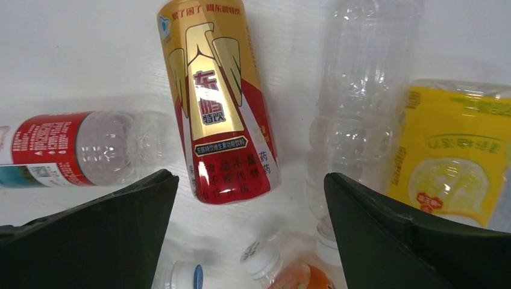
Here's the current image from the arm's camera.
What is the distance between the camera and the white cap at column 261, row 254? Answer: 205 millimeters
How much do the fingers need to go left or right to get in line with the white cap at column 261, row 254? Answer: right 9 millimeters
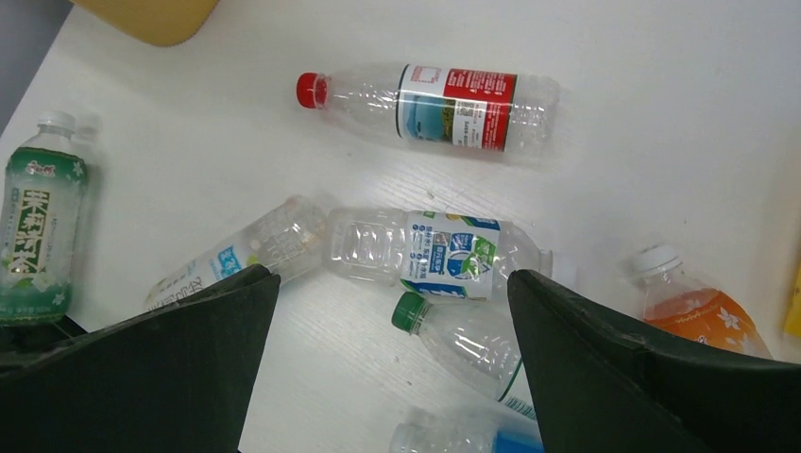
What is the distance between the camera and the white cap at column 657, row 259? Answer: 292 millimeters
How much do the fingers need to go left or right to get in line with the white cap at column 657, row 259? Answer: right 191 millimeters
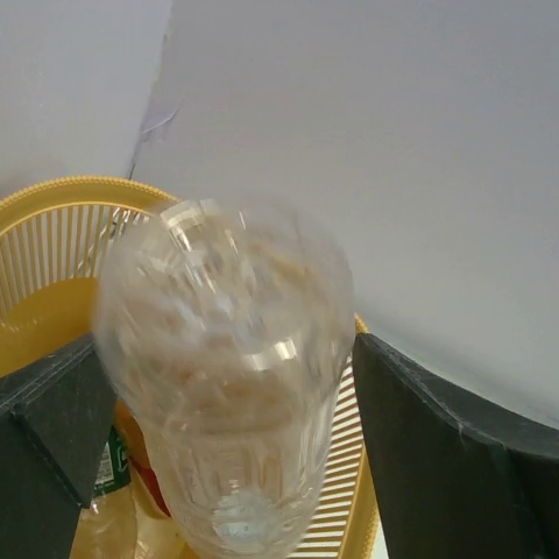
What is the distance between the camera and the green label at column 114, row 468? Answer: 416 millimeters
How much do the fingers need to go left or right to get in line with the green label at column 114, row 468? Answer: left 108 millimeters
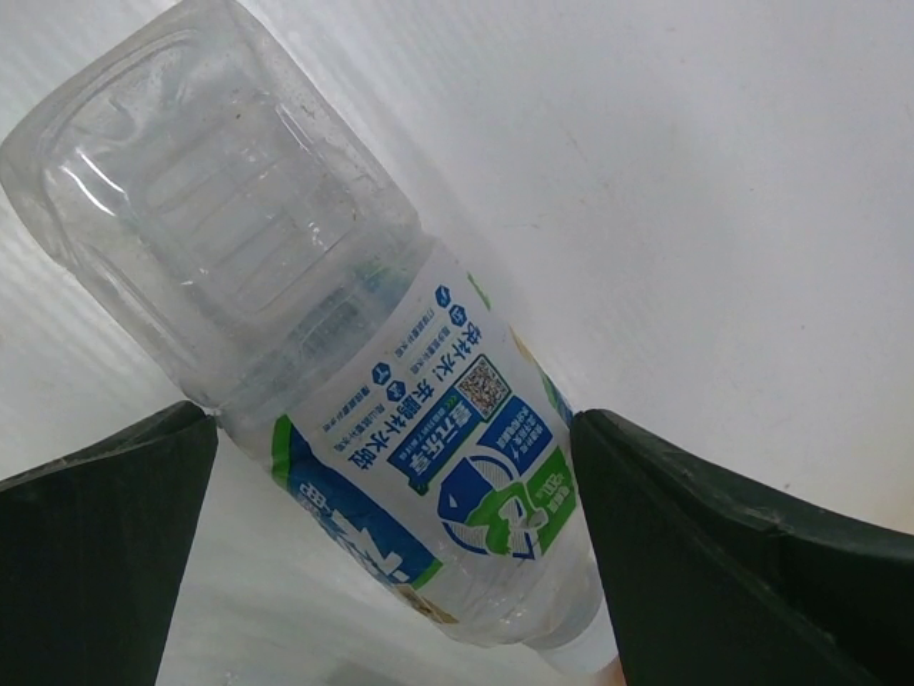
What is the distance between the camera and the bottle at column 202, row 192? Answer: 125 millimeters
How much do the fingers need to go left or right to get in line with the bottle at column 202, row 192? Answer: left 38 millimeters
